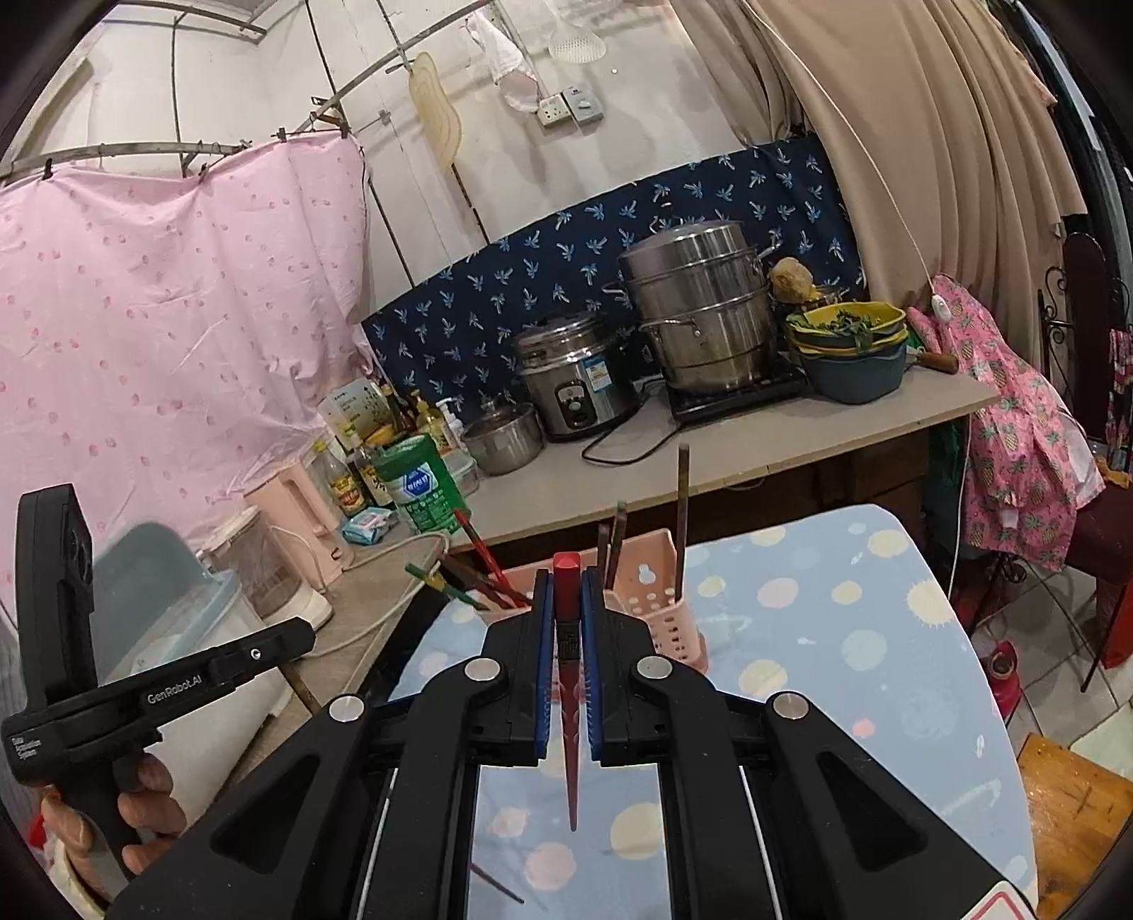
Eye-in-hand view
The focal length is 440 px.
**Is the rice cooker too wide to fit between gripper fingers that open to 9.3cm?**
Yes

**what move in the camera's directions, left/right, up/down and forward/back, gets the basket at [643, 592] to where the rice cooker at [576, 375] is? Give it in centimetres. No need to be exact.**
6cm left / 33cm up / 51cm forward

